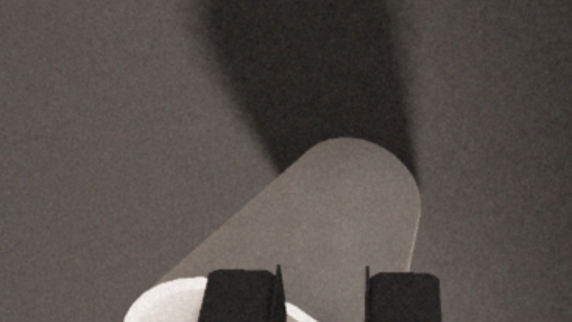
What depth does the camera see the cup near (x=323, y=277) at?
Answer: 161 mm.
So how far away from us is the point at (x=259, y=106) in this picture?
Answer: 239 mm.
Checking: how far is the point at (x=502, y=302) from my camera right now?
Answer: 239 mm.
How far away does the point at (x=493, y=315) sit from the point where this was shot?
Answer: 243 mm.
How far does the camera sit from the point at (x=496, y=287)?
Answer: 237 mm.
